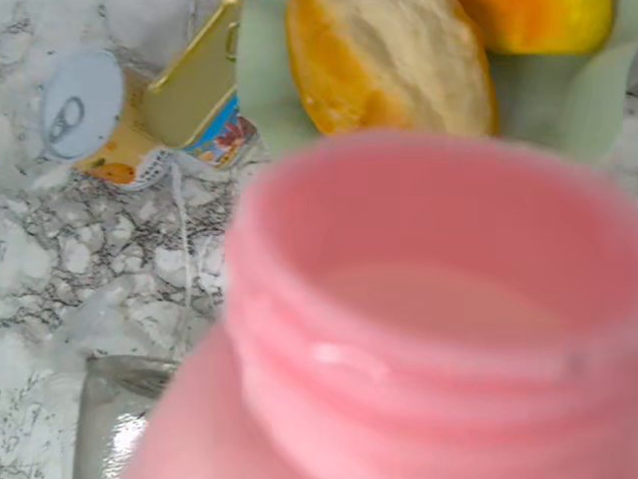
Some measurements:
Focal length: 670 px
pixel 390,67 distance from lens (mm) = 323
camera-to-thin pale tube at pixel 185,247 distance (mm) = 463
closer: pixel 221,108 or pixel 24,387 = pixel 221,108
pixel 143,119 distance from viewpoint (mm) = 449
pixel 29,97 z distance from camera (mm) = 571
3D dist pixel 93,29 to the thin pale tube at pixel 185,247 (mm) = 207
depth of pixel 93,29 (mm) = 555
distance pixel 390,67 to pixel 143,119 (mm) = 196
